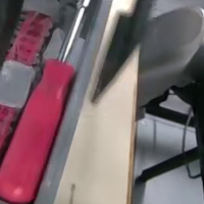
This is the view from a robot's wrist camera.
depth to the red handles located at [34, 138] - 211 mm
point [40, 34] vs point [7, 166] farther - Point [40, 34]
farther from camera (point [203, 167] vs point [77, 74]) - Point [203, 167]
camera range to point [113, 202] - 230 mm
distance point [40, 34] to the red handles located at [34, 138] - 79 mm
viewer distance to point [98, 160] - 241 mm
point [98, 160] / point [113, 202] distance - 25 mm
